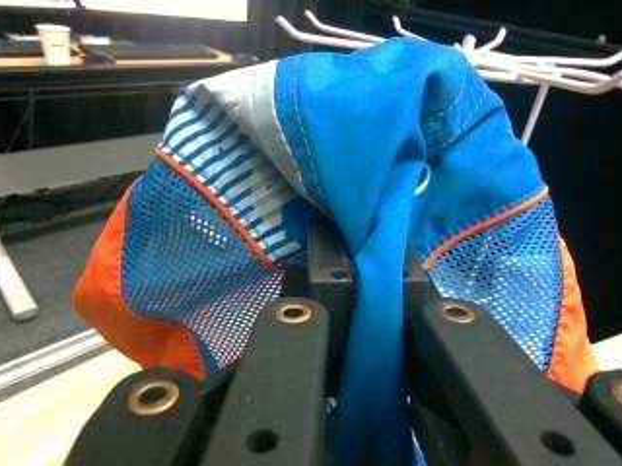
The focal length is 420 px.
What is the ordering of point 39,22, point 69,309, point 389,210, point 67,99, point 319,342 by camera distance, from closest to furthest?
point 319,342
point 389,210
point 39,22
point 69,309
point 67,99

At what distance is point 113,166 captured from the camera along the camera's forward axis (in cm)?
169.1

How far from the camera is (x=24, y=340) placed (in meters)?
1.261

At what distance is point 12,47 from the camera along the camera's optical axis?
3.743 feet

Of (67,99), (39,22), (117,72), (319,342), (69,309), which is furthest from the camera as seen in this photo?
(67,99)

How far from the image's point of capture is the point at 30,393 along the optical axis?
0.455 meters

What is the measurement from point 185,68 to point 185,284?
4.054 feet

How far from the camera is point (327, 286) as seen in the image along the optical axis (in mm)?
82

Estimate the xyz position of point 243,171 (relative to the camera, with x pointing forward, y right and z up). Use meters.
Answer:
(0.101, -0.016, 0.015)

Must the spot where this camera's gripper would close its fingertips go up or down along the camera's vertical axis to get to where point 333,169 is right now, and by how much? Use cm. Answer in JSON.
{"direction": "up", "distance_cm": 2.1}

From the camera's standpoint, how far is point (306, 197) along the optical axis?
0.097 metres

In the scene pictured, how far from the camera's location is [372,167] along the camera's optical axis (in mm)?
92

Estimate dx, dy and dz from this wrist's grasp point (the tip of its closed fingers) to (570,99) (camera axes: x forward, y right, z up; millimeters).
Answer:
(944, 645, 344)

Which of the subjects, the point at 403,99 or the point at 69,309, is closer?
the point at 403,99

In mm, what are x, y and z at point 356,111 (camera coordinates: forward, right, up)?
(93, 10, 27)

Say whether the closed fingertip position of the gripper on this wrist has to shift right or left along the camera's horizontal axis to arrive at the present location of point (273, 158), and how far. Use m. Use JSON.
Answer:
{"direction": "left", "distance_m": 0.018}

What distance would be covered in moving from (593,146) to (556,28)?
30.9cm

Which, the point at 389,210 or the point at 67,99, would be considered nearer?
the point at 389,210

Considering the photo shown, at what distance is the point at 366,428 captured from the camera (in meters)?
0.080

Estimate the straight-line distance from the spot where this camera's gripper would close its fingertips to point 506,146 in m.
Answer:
0.054

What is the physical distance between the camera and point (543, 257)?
105 mm

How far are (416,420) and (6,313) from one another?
1.625 metres

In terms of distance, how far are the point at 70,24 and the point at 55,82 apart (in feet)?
1.697

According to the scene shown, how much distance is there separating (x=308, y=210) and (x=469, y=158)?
0.044m

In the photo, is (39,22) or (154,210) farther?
(39,22)

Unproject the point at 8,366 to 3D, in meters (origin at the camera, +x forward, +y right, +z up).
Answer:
(1.182, -0.854, -0.376)

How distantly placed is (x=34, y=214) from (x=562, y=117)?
201.2 cm
